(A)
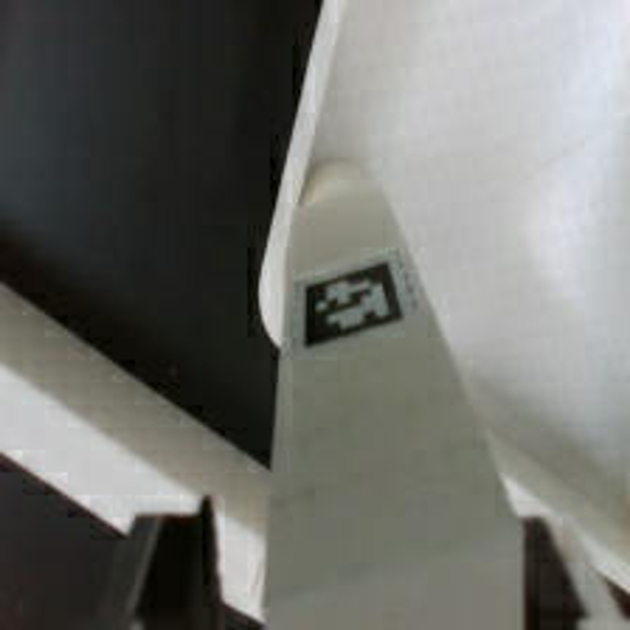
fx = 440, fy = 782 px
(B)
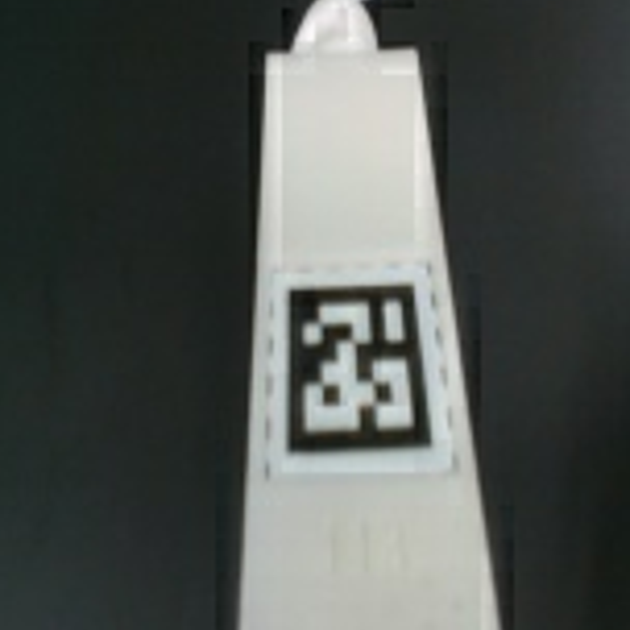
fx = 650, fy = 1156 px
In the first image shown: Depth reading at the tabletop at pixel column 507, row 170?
Looks like 178 mm.
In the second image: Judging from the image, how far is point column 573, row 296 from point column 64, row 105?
Roughly 167 mm in a straight line.
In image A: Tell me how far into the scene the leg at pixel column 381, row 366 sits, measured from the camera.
The depth is 79 mm.
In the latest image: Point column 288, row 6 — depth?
Around 219 mm.
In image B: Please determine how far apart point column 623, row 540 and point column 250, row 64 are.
Best guess: 140 mm.
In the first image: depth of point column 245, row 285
The camera is 186 mm from point column 245, row 285.
